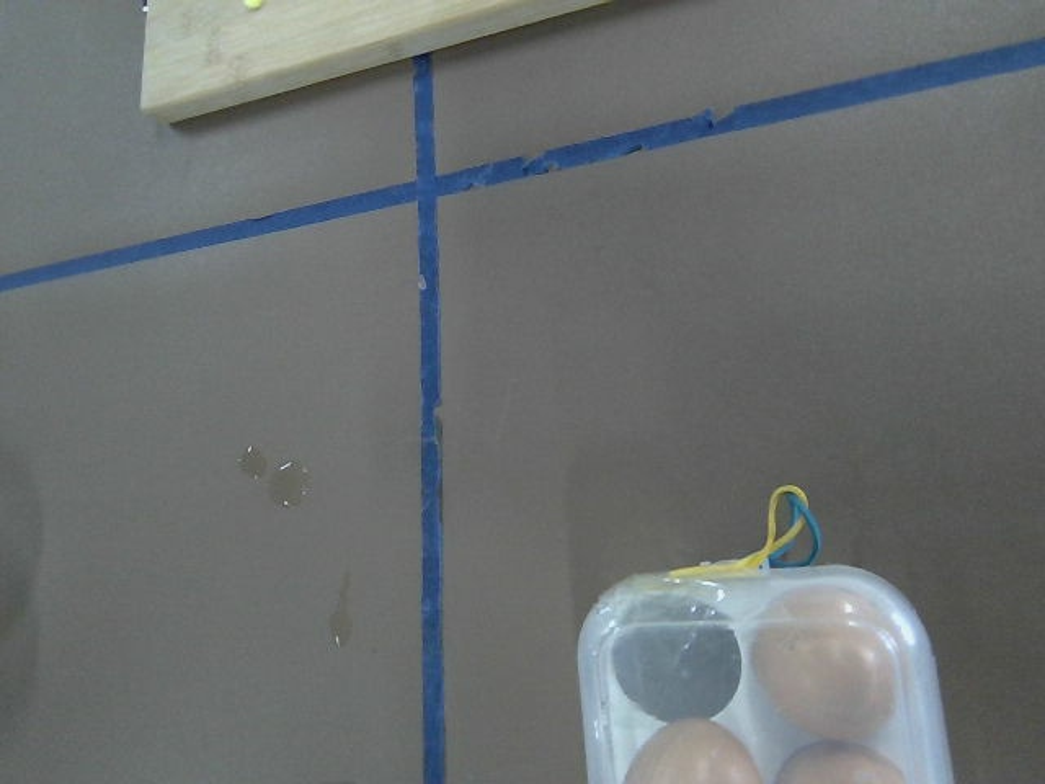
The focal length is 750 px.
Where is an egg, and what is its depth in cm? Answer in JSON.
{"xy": [825, 662], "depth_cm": 21.5}
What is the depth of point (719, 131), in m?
0.302
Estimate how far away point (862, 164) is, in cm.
28.1
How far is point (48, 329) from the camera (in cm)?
43.2
